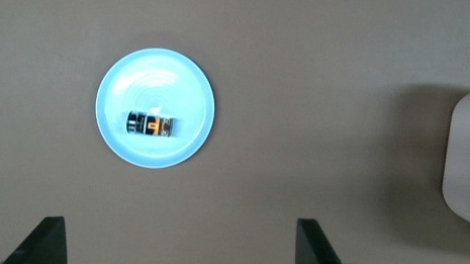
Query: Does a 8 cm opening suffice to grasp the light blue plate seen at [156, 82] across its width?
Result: No.
